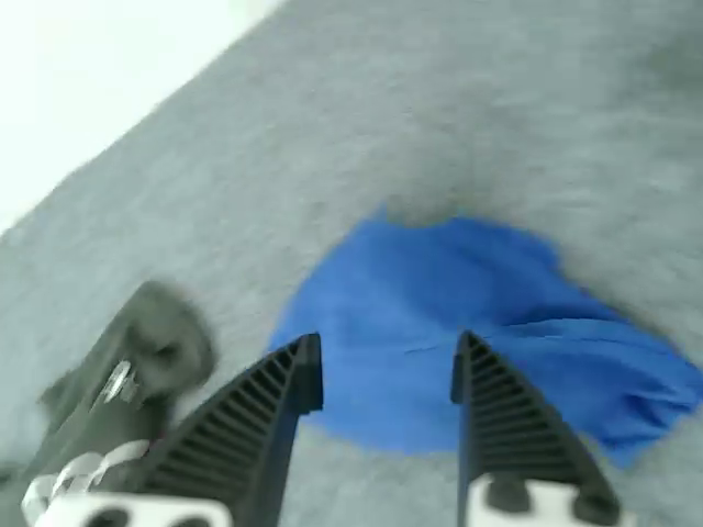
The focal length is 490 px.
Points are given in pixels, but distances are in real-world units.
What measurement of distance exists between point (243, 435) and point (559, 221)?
0.941ft

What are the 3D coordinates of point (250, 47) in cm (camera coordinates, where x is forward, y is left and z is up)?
(43.0, 8.5, 18.7)

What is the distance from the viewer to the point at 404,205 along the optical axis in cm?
35.6

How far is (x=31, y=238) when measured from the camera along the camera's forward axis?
442 mm

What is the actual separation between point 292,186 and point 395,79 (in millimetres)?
115

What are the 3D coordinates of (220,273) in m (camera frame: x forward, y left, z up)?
(0.381, 0.099, -0.007)

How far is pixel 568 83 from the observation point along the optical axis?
0.347m

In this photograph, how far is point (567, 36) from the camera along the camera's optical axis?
0.355 meters

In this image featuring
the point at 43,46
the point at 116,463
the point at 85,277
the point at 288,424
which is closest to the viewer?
the point at 288,424

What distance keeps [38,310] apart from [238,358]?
0.193 m

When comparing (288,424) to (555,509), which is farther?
(288,424)

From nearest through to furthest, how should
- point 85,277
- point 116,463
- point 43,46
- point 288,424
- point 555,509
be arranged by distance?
point 555,509 → point 288,424 → point 116,463 → point 43,46 → point 85,277

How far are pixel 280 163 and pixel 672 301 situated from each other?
284 millimetres

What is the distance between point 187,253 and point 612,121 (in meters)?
0.323

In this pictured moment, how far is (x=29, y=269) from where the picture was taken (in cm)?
43.4

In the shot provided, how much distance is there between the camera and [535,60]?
1.172 ft

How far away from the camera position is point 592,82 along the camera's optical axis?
13.49 inches

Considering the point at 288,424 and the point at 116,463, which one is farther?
the point at 116,463

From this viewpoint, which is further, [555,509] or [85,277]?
[85,277]

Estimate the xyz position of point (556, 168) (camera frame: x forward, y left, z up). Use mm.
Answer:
(335, -140, 65)

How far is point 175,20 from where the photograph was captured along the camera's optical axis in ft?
1.301

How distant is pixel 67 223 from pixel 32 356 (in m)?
0.115

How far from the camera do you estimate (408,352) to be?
319 mm
